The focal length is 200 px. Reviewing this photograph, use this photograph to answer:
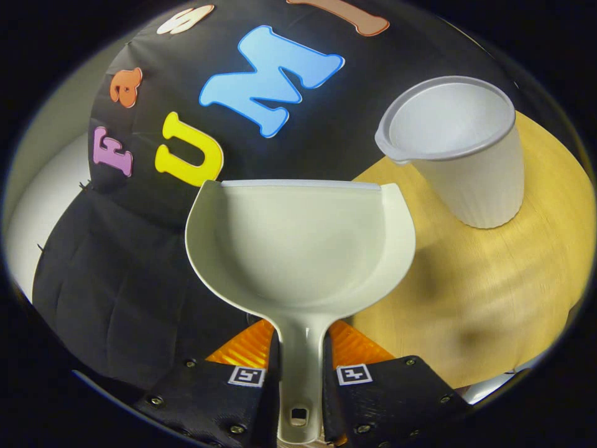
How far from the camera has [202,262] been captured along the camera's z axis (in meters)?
0.142

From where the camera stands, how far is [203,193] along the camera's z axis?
0.573 ft

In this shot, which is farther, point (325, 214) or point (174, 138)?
point (174, 138)

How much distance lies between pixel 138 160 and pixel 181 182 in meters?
0.250

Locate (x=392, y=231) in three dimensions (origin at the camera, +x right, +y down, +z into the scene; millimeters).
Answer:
(85, 7, 166)

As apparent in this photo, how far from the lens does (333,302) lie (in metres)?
0.146

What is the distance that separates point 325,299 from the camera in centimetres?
15.2

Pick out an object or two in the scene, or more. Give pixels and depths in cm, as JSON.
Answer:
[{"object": "dustpan", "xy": [300, 242], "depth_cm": 17.3}]

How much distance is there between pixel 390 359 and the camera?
6.6cm

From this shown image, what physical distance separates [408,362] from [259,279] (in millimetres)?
134

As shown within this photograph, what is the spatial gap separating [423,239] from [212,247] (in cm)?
45.2

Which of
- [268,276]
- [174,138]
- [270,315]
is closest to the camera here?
[270,315]

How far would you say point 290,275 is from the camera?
0.533 ft

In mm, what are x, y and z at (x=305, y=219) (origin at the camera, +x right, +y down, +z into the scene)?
(7, -5, 180)

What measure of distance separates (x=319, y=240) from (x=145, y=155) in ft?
2.714

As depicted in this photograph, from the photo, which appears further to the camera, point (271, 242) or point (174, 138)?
point (174, 138)

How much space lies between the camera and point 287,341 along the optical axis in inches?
3.86

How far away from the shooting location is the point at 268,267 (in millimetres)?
166
